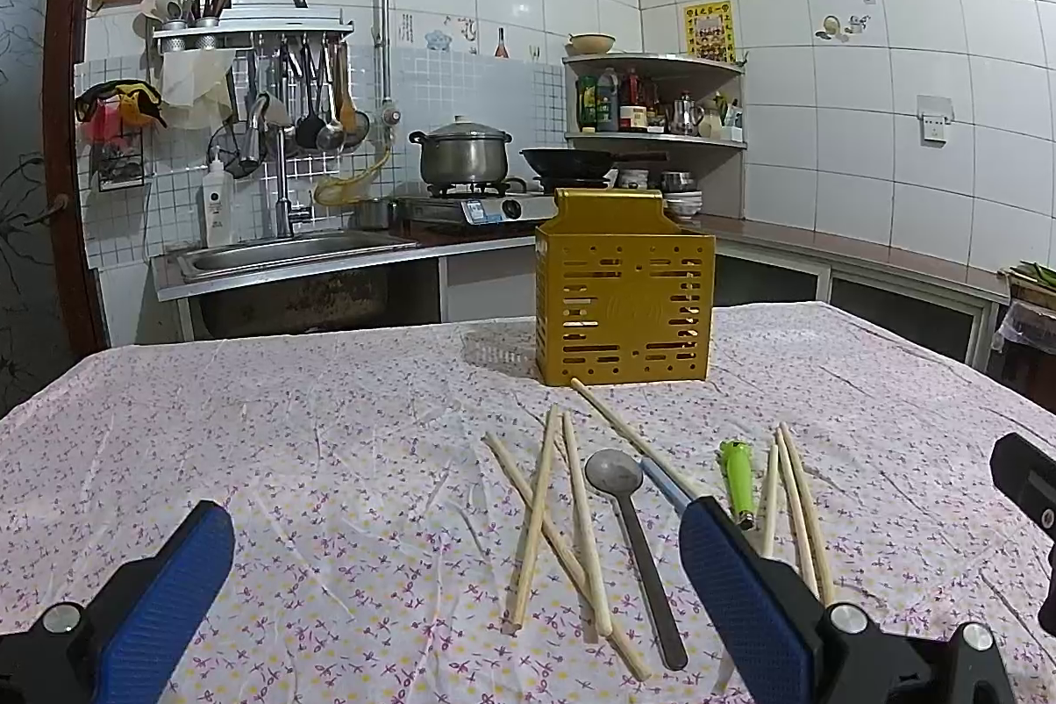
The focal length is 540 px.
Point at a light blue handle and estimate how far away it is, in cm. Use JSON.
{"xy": [655, 474], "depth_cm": 31.4}
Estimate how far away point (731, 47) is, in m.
1.764
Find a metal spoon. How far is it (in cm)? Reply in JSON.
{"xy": [611, 470], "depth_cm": 31.3}
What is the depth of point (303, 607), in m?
0.225
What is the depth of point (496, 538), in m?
0.271
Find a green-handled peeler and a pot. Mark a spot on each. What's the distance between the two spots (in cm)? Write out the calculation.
Green-handled peeler: at (733, 454), depth ≈ 31.5 cm
Pot: at (455, 153), depth ≈ 138.2 cm
Offset across the image ≈ 62.6 cm
Depth offset = 138.2 - 31.5 = 106.7 cm
Distance = √(offset across the image² + depth offset²) = √(62.6² + 106.7²) = 123.7 cm
